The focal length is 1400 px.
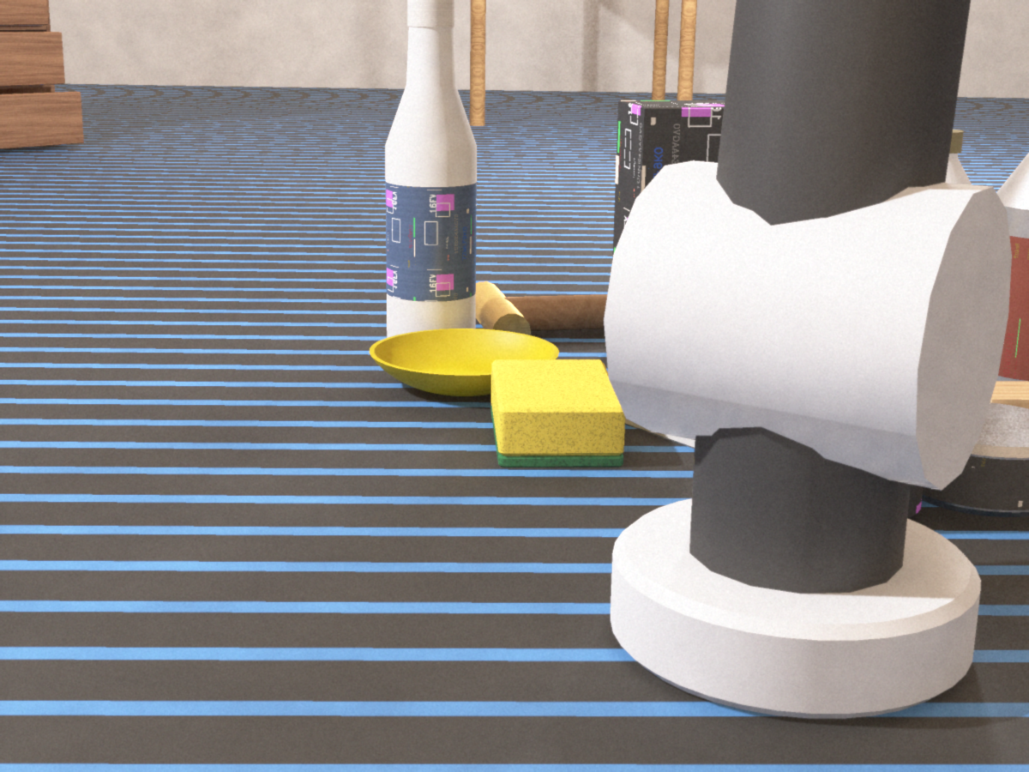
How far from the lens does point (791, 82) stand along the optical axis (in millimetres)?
460

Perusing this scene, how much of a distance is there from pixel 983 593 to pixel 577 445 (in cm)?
22.2

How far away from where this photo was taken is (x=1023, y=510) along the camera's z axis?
0.66 meters

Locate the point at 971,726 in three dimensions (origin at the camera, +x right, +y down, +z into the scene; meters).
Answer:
(0.154, 0.115, 0.474)

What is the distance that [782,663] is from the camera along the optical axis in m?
0.47

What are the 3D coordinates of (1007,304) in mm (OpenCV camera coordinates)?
(180, -30, 513)

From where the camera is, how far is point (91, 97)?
10.087 ft

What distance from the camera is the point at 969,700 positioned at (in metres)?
0.49

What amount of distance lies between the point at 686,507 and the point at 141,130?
1999 mm

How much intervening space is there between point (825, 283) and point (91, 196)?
1.34 meters

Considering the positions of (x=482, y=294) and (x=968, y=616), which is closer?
(x=968, y=616)

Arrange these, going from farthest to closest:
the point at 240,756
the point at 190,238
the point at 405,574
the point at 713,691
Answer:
the point at 190,238 > the point at 405,574 > the point at 713,691 > the point at 240,756

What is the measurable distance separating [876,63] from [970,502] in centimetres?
28.2

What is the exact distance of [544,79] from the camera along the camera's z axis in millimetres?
3511

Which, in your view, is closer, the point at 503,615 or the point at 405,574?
the point at 503,615

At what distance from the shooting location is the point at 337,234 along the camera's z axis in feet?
4.61

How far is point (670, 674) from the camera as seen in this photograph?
493mm
